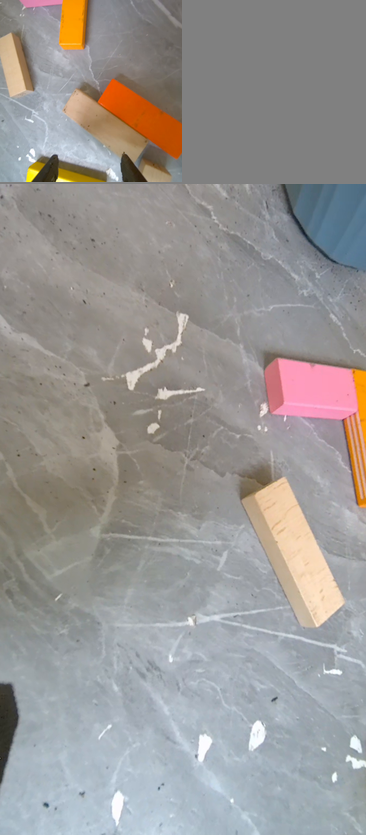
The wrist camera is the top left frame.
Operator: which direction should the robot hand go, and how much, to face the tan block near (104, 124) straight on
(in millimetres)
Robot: Right by 17 millimeters, up by 10 millimeters.
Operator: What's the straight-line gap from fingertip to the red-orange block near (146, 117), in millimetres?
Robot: 68 millimeters.
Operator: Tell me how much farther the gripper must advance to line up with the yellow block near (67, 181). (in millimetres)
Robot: 7 millimeters.
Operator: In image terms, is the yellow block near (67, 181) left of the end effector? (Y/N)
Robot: Y.
